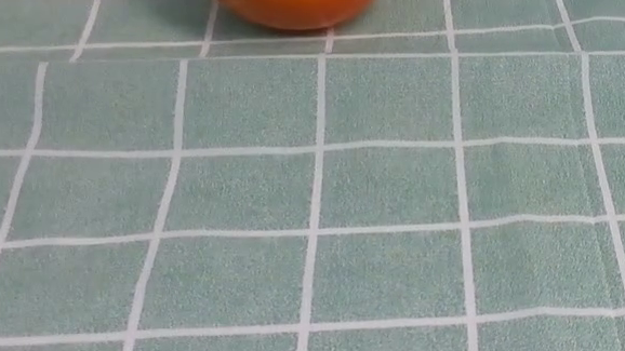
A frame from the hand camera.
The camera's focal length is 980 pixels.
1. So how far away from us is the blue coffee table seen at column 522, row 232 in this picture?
30.0 cm
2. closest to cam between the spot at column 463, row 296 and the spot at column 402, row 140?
the spot at column 463, row 296
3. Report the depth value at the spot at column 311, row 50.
39.1 cm
